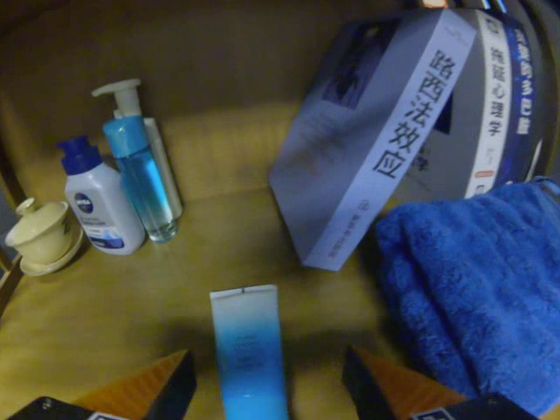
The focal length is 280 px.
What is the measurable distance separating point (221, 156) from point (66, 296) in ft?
0.774

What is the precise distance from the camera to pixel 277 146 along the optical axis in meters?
0.321

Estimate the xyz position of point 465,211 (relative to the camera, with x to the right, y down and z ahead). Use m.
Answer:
(0.121, -0.004, 0.158)

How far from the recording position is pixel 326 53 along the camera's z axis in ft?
0.877

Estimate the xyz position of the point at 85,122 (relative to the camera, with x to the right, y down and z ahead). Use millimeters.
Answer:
(-209, -120, 246)

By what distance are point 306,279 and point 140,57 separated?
294 mm

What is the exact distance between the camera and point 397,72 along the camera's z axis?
15.0 cm

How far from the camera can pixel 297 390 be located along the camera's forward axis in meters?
0.129

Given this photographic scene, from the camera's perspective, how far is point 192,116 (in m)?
0.279

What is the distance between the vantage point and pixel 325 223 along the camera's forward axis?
193 mm

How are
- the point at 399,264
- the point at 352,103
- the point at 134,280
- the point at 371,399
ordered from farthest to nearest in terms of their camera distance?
the point at 134,280
the point at 352,103
the point at 399,264
the point at 371,399

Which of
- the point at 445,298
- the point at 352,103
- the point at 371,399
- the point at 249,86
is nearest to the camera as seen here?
the point at 371,399

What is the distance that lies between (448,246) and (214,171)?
0.262m

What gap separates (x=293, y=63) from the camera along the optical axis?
0.269 meters

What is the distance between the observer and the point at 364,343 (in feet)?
0.507

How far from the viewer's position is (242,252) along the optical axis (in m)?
0.246

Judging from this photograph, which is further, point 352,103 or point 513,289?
point 352,103

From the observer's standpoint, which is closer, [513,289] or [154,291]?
[513,289]

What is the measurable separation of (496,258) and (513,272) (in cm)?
1.5

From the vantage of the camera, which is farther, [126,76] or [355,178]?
[126,76]

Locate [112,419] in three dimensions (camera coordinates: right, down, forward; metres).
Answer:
(-0.053, 0.072, 0.052)

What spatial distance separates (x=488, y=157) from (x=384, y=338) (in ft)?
0.565

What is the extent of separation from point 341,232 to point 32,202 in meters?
0.304
